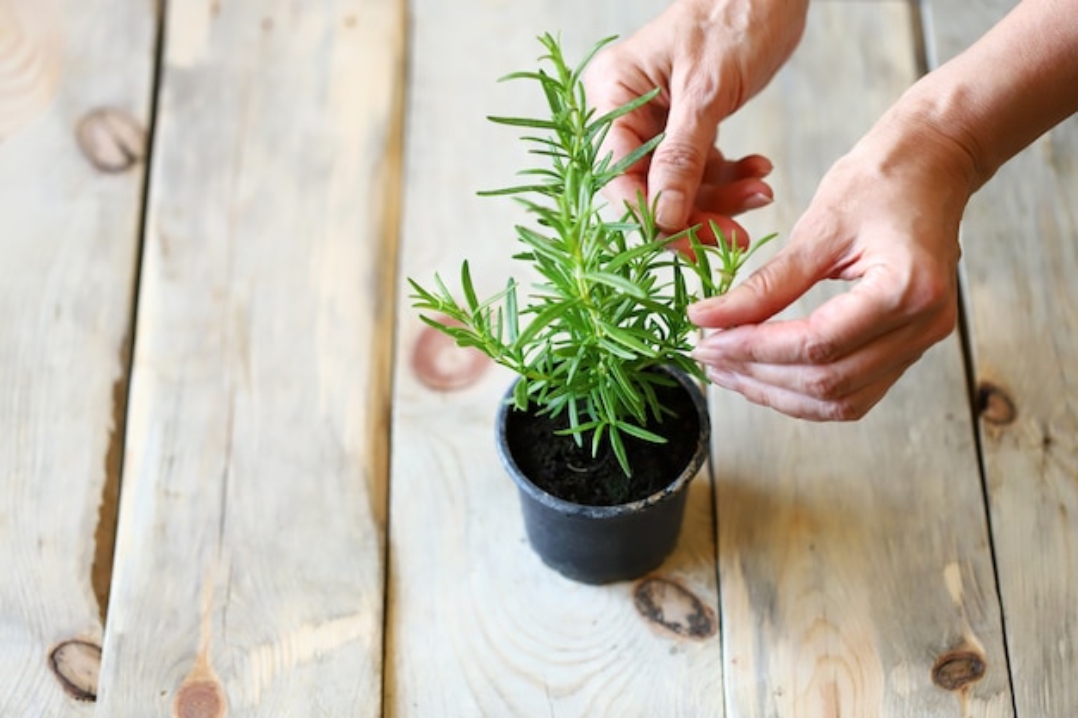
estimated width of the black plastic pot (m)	0.08
